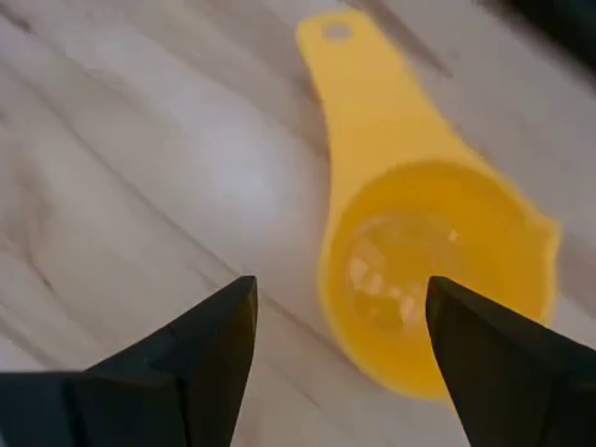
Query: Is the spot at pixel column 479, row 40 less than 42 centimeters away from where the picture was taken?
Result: yes
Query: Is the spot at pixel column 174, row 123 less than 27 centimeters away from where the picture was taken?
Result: yes
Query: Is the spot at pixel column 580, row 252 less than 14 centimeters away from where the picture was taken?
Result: no
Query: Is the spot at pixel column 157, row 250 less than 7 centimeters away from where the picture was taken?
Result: no
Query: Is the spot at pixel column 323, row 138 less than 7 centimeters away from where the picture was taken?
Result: no
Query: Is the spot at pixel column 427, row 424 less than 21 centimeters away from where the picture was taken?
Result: yes
